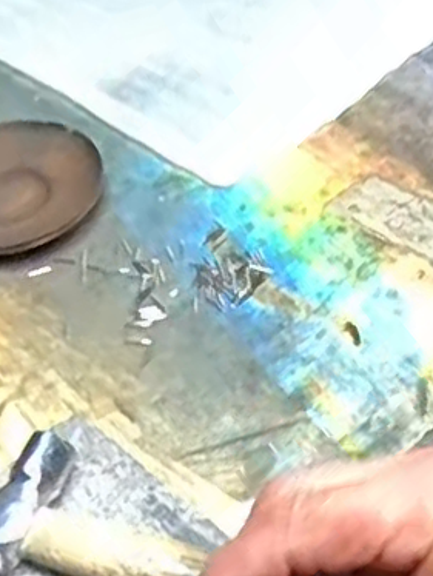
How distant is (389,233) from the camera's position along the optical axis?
0.499 m

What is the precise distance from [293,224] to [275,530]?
0.323m

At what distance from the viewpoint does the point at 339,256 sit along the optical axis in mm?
488

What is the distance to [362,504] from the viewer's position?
0.649 ft

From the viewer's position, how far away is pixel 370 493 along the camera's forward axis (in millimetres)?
200

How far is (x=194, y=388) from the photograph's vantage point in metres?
0.435

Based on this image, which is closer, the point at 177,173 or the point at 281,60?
the point at 177,173

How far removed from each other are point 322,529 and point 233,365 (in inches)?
9.71

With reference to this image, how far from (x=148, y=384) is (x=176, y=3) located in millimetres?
362

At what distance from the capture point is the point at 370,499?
198mm

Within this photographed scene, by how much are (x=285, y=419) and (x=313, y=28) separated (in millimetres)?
360

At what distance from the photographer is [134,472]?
0.332 metres

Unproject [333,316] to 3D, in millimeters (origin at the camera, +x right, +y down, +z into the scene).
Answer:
(62, 15, 459)

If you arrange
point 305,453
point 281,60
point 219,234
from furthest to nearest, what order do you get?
point 281,60 → point 219,234 → point 305,453

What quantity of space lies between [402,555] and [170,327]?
0.284 metres

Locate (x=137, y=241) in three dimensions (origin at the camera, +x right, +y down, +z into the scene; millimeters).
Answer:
(-45, -27, 512)

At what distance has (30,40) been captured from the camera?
0.668 meters

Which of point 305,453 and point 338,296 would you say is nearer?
point 305,453

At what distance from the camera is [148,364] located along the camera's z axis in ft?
1.473

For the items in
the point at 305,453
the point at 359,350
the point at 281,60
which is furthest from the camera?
the point at 281,60

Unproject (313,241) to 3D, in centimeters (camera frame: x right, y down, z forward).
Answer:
(5.6, -2.7, 49.8)

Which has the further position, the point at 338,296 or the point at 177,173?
the point at 177,173

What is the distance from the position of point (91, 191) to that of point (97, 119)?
0.260 feet
